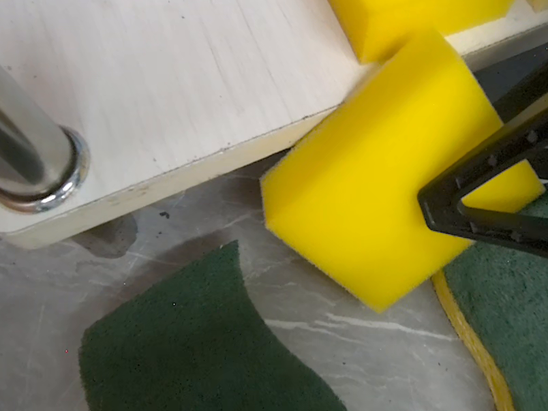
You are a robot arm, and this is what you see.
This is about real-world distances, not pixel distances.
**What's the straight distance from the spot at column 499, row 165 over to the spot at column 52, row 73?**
Close to 16.2 centimetres.

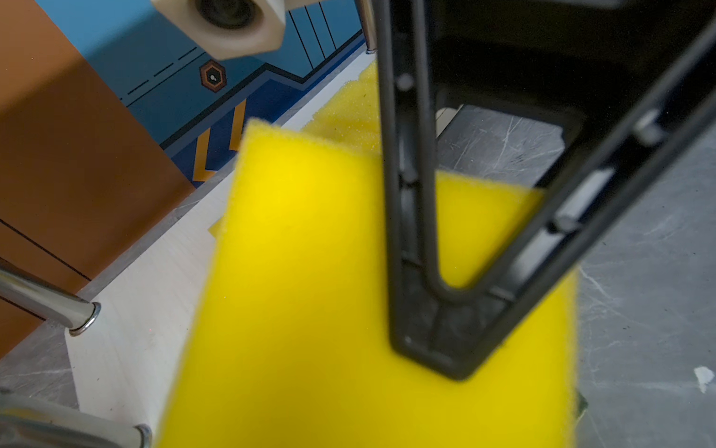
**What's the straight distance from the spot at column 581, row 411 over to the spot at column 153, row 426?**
Close to 25.2 centimetres.

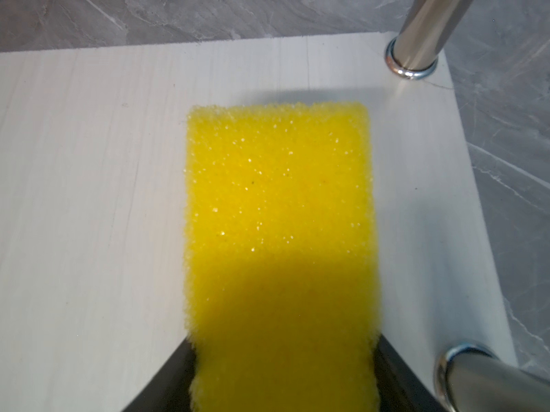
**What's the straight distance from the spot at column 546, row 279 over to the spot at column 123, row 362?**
Close to 26.6 centimetres.

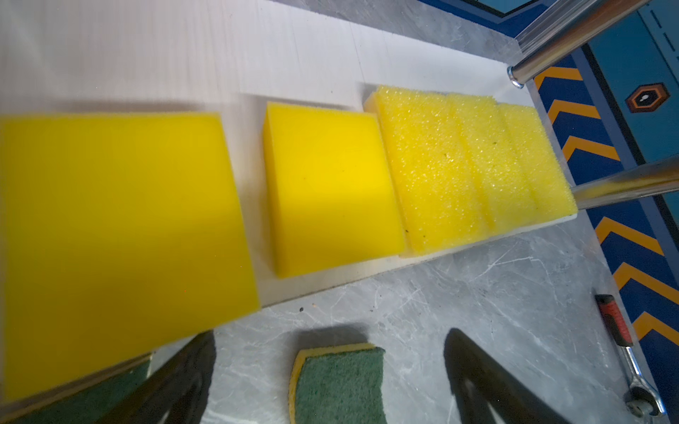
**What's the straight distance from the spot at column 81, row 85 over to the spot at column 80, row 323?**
Close to 10.9 centimetres.

